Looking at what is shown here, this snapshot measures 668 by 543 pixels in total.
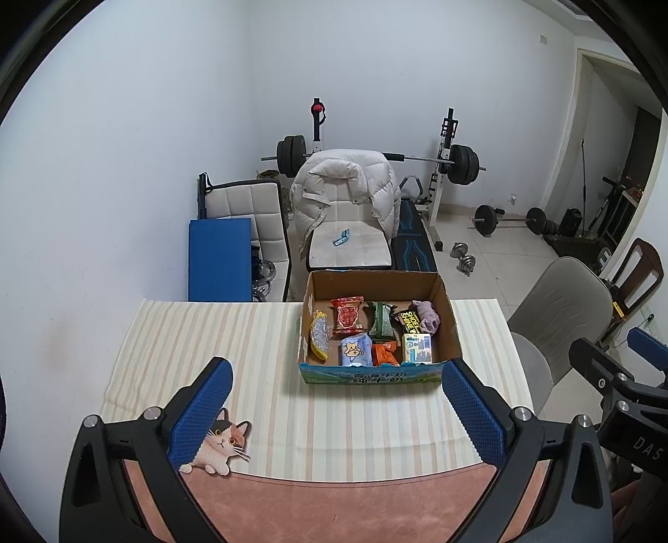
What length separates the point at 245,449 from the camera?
433mm

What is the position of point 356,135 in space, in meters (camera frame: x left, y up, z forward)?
(-0.168, 1.152, 1.772)

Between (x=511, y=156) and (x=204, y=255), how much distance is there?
2.549 meters

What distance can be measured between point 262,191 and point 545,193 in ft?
9.185

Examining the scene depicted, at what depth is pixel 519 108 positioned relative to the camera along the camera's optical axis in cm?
140.2

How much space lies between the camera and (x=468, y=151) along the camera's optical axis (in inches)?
58.09

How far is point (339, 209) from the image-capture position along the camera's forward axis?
140.8 cm

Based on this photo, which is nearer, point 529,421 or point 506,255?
point 529,421

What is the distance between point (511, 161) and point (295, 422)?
2.599m

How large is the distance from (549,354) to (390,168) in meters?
1.216

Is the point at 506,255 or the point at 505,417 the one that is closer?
the point at 505,417

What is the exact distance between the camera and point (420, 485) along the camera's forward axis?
1.233 ft

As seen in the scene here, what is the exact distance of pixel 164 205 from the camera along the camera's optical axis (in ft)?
2.530

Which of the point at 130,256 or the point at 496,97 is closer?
the point at 130,256

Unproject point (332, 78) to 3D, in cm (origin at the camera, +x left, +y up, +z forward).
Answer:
(2.3, 148.2, 143.9)

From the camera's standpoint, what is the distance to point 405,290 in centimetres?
65.6

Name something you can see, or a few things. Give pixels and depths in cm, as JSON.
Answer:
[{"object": "white jacket", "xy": [383, 188], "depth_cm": 129.3}, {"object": "red pack", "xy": [347, 315], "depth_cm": 61.9}, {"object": "striped tablecloth", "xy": [200, 338], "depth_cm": 61.7}, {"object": "green pack", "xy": [380, 321], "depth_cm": 59.6}, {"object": "open cardboard box", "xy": [450, 317], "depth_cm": 53.8}, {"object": "blue-white carton", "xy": [415, 347], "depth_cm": 52.4}]

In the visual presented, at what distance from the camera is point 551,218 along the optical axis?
6.894 ft
